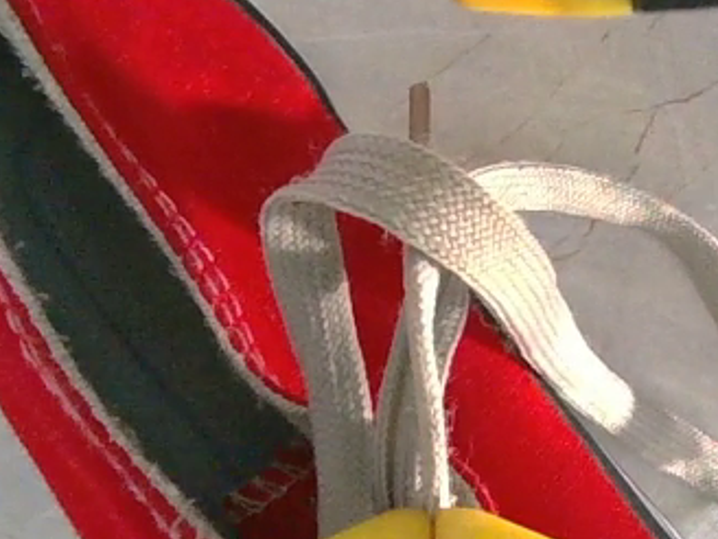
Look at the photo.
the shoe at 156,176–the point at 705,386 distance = 11 centimeters
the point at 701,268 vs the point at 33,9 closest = the point at 33,9
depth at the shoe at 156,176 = 11 centimeters
